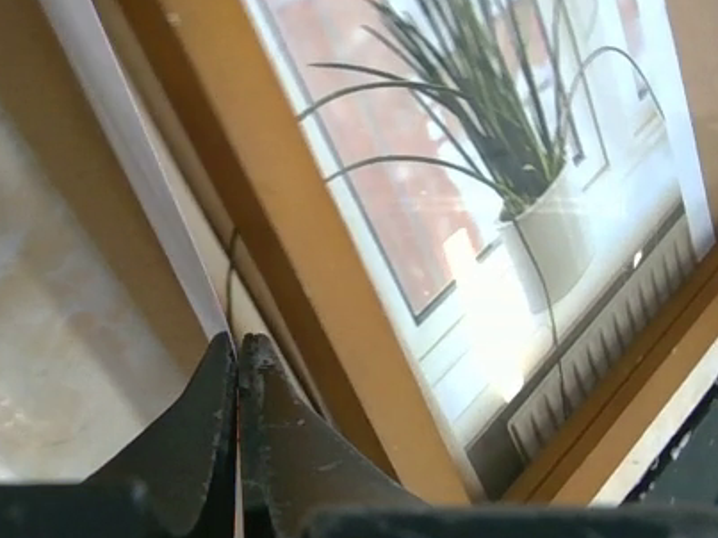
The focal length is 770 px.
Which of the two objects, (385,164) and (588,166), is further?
(588,166)

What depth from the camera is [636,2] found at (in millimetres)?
312

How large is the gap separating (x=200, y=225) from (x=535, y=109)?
14.5cm

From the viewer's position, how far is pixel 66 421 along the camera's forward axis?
195 millimetres

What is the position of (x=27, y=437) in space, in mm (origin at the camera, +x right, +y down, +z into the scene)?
(-85, 44, 188)

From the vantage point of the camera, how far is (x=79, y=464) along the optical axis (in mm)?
199

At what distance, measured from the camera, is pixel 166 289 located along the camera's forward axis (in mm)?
206

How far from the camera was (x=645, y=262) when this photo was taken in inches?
14.01

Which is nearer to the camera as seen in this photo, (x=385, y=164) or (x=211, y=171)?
(x=211, y=171)

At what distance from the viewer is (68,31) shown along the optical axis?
0.170 metres

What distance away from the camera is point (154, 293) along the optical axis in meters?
0.204

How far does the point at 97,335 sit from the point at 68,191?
3.9cm

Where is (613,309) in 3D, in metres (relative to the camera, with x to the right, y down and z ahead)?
(0.106, 0.017, 0.347)

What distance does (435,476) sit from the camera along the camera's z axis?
25.4cm

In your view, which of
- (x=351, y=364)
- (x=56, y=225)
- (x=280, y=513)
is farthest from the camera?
(x=351, y=364)

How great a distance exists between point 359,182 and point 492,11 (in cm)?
7.7

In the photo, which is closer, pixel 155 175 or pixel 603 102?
pixel 155 175

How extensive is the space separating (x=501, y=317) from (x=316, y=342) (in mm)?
103

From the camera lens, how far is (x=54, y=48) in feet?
0.571

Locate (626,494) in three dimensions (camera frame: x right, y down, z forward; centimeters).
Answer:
(12.4, 10.7, 38.8)

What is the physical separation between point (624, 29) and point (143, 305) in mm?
217

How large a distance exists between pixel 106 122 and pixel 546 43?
0.166 m

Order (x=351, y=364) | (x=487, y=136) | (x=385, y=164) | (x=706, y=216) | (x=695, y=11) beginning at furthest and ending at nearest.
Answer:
(x=706, y=216), (x=695, y=11), (x=487, y=136), (x=385, y=164), (x=351, y=364)
